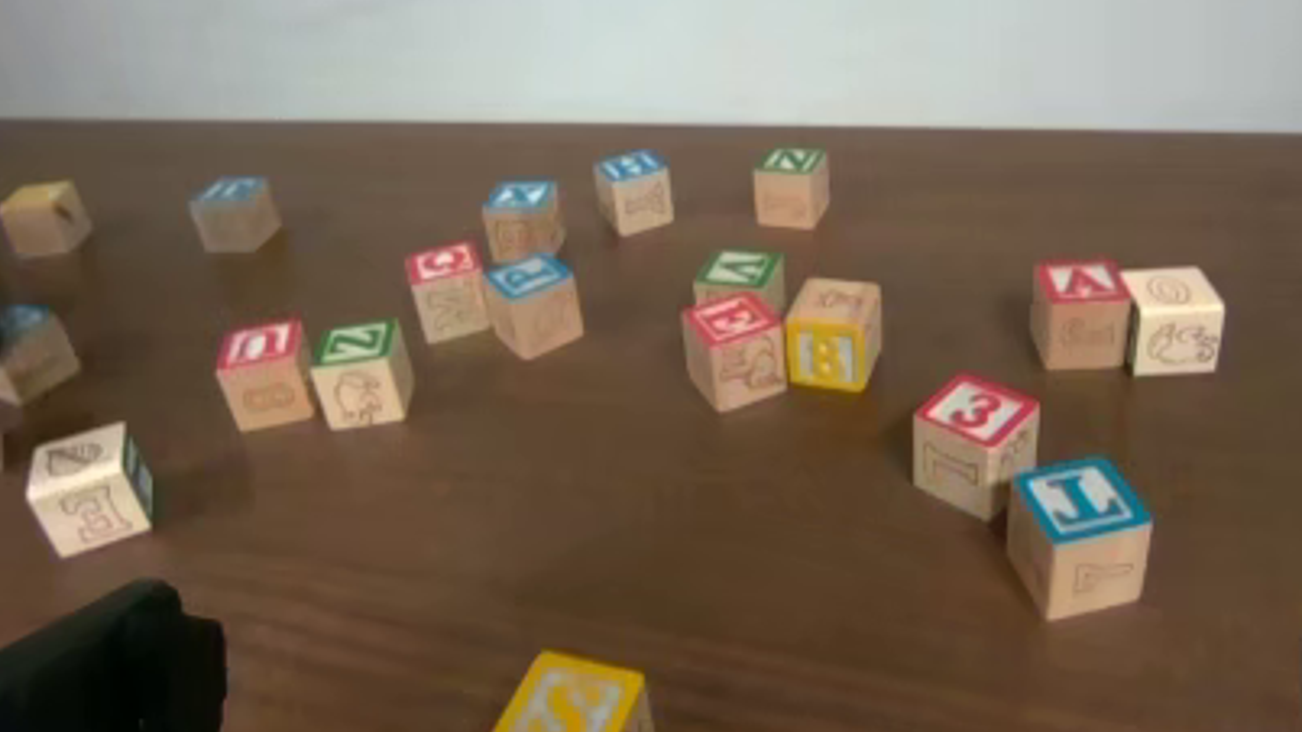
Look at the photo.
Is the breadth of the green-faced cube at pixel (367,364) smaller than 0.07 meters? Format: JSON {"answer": true}
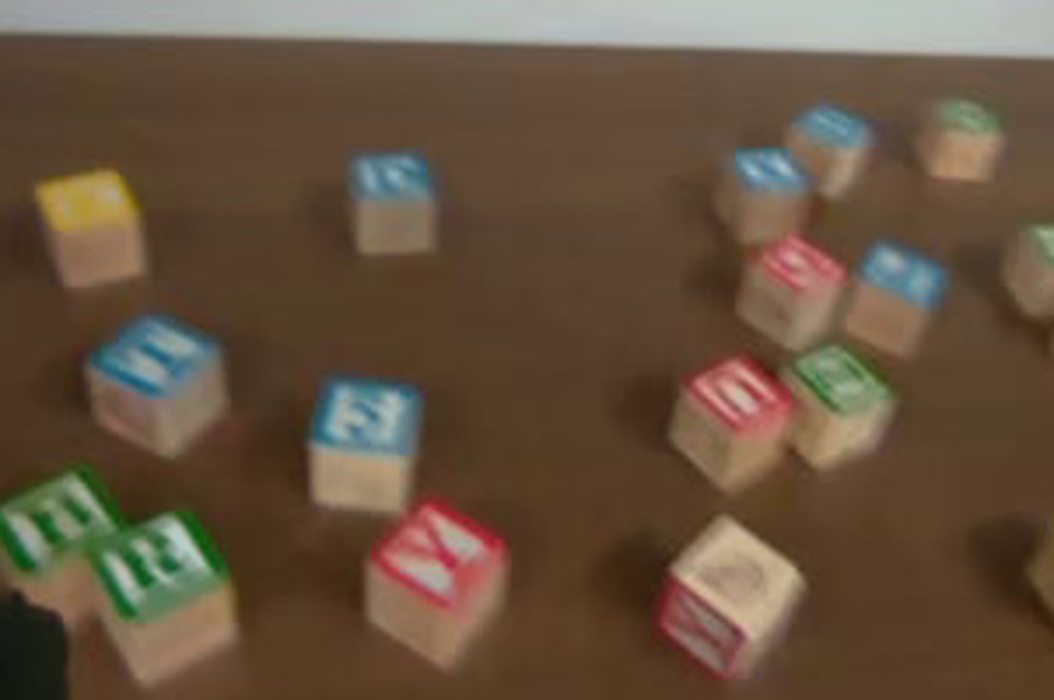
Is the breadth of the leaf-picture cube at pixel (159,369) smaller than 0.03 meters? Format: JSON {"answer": false}
